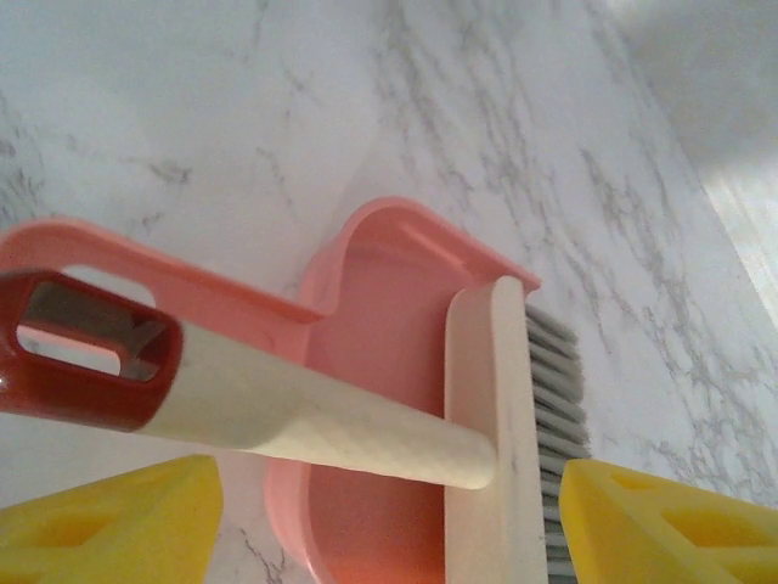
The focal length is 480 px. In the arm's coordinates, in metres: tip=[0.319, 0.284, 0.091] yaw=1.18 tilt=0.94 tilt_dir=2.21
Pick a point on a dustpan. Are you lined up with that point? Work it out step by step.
Dustpan: at (366, 321)
Going straight down, the gripper lands at: (283, 475)
Gap right in the image ≈ 0.040 m
Gap up in the image ≈ 0.057 m
Image right, in the arm's axes = (cos(yaw), sin(yaw)) = (cos(1.18), sin(1.18)) = (0.381, 0.925)
Image up, in the arm's axes = (-sin(yaw), cos(yaw)) = (-0.925, 0.381)
Move = gap right × image right + gap up × image up = 0.040 × (0.381, 0.925) + 0.057 × (-0.925, 0.381) = (-0.037, 0.059) m
New position = tip + move = (0.319, 0.284) + (-0.037, 0.059) = (0.282, 0.343) m
Distance to move = √((-0.037)² + 0.059²) = 0.070 m
Lined up (within 0.02 m)? 0.070 ≥ 0.02, so no
